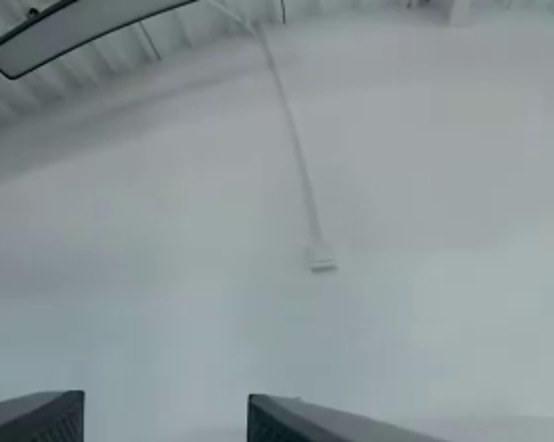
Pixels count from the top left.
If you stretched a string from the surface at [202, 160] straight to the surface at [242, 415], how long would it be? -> 39.1 in.
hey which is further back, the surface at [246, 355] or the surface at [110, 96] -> The surface at [110, 96].
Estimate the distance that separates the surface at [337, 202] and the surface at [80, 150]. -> 48.7 in.
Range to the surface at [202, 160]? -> 48.5 in.
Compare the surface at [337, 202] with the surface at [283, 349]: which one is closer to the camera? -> The surface at [283, 349].
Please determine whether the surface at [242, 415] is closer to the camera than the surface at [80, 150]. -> Yes.
